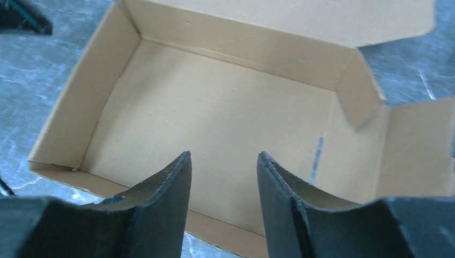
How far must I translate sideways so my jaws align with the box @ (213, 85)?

left: 1.4 centimetres

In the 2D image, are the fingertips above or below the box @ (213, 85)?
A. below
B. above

A

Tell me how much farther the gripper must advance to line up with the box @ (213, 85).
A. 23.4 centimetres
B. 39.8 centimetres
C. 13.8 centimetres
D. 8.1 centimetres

C

